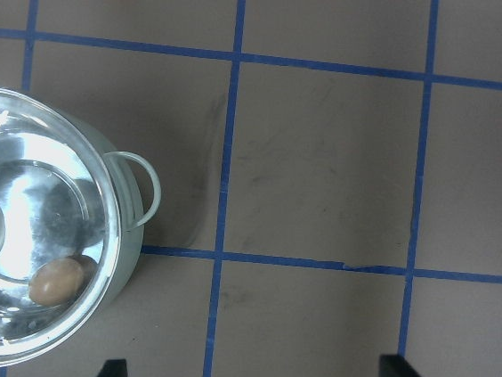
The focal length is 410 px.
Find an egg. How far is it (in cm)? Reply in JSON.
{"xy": [58, 281], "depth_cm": 40.3}
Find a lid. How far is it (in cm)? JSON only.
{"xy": [0, 143], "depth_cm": 41.1}
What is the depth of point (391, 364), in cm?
13.4
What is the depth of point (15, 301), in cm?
41.1
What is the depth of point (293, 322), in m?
0.50
